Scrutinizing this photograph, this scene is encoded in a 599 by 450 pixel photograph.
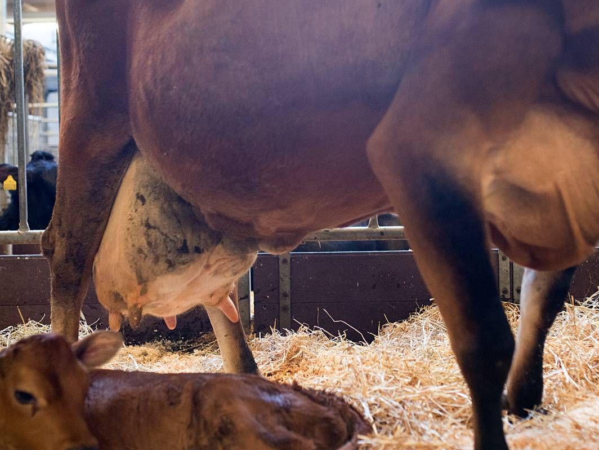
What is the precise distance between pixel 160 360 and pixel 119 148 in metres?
1.48

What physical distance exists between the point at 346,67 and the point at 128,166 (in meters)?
1.32

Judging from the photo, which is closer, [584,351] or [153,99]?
[153,99]

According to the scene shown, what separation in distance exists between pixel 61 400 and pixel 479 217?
3.68 feet

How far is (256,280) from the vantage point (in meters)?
4.06

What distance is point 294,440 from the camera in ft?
6.16

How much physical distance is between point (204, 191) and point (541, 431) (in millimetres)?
1297

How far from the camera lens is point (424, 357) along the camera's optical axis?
307cm

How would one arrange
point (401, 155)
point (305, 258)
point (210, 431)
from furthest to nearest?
point (305, 258), point (210, 431), point (401, 155)

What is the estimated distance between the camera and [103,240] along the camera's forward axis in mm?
2909

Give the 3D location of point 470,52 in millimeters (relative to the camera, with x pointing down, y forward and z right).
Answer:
(-368, 1503, 364)

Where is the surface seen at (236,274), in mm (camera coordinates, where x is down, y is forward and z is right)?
(201, 2894, -259)

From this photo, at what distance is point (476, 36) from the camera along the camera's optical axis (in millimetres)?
1497

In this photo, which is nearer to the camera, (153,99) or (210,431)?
(210,431)

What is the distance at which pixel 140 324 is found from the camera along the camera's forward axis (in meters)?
4.19

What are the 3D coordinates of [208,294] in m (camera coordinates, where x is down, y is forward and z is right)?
(0.29, 2.99, -0.38)

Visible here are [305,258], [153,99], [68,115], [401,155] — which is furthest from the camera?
[305,258]

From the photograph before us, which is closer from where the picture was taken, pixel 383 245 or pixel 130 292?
pixel 130 292

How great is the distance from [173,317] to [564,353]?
65.7 inches

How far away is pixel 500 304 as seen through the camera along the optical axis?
161 cm

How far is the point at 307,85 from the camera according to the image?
1874 mm

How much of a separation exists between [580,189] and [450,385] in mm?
1076

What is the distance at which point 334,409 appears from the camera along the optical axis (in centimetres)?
211
